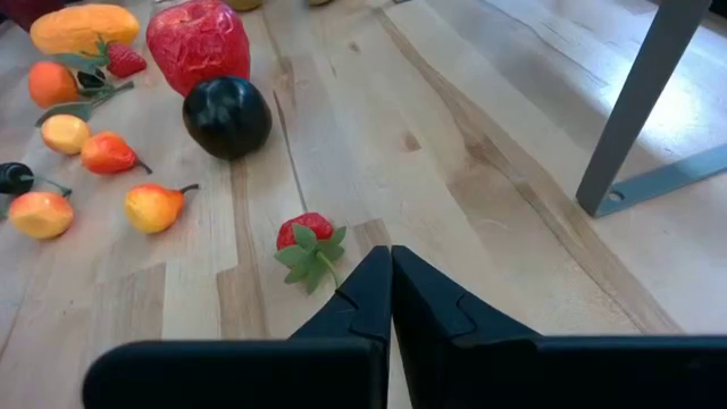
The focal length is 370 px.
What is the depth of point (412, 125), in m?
0.264
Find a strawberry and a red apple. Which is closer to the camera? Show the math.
Strawberry: at (309, 239), depth ≈ 18.1 cm
Red apple: at (198, 43), depth ≈ 26.7 cm
Compare the depths: 18.1 < 26.7
Closer to the camera: strawberry
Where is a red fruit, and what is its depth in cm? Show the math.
Position in the image: (127, 63)
Endpoints: (126, 46), (126, 76)
Span in the image = 76 - 46 = 30 px
Physical span ≈ 3.0 cm
Depth = focal length * physical span / span in the image = 370 * 3.0 / 30 = 37.0 cm
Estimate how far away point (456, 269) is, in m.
0.189
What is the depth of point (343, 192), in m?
0.234
